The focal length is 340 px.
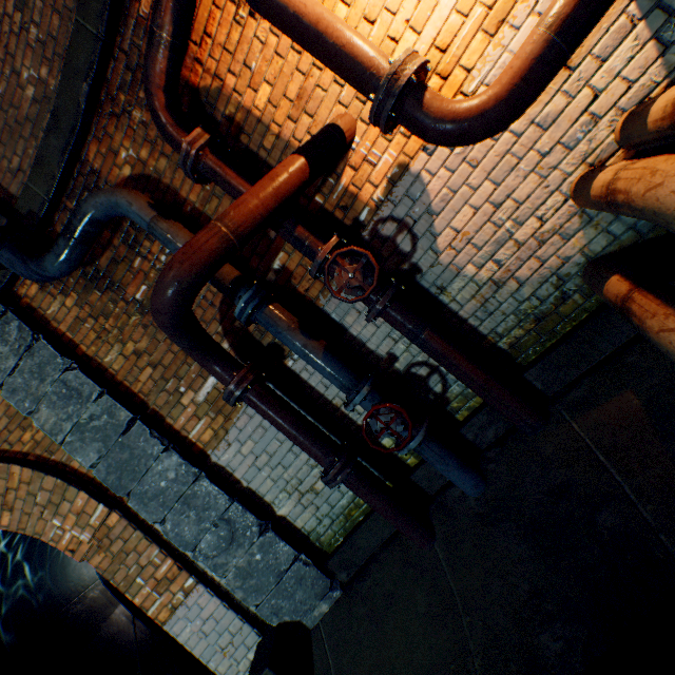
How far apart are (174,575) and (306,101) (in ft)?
13.5

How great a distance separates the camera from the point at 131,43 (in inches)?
102

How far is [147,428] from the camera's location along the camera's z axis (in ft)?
9.95

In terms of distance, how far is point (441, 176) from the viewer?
2.22 meters

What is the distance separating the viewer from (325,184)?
8.13ft

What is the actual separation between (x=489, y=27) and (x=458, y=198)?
0.86 metres

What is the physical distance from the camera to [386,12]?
6.48 ft

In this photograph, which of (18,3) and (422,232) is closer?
(422,232)

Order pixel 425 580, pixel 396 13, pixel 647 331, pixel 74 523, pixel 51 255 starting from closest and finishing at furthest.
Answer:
pixel 647 331 → pixel 396 13 → pixel 425 580 → pixel 51 255 → pixel 74 523

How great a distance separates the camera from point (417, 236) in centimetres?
240

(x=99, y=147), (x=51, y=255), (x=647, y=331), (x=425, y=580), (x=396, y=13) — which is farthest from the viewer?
(x=99, y=147)

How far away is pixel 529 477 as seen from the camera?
2.23 meters

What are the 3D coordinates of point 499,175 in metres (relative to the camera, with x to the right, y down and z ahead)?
(1.01, -1.01, 2.10)

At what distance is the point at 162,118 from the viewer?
7.65ft

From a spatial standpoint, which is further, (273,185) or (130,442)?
(130,442)

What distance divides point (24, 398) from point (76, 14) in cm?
323

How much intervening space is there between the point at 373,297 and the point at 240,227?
948mm

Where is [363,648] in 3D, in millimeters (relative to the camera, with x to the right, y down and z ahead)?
(196, 2351, 2555)

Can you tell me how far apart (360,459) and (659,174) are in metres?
2.63

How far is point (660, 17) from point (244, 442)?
3.78 meters

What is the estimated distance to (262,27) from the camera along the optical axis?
2252mm

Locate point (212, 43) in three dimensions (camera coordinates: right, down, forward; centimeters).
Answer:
(-88, -208, 239)
